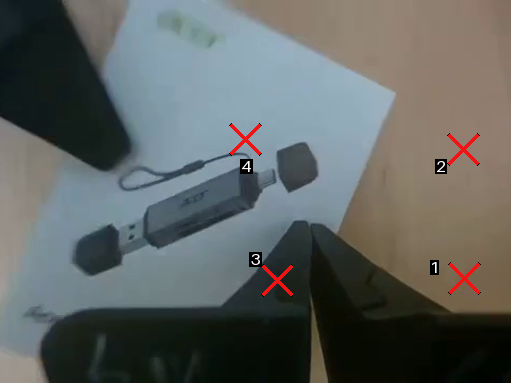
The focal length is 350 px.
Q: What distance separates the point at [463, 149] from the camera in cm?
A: 10.3
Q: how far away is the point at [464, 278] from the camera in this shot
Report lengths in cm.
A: 10.3
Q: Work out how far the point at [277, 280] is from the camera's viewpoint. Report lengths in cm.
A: 7.0
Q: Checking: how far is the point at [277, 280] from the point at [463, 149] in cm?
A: 7.5
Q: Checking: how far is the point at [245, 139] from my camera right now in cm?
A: 11.8
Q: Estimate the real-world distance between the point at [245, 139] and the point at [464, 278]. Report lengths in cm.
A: 8.2
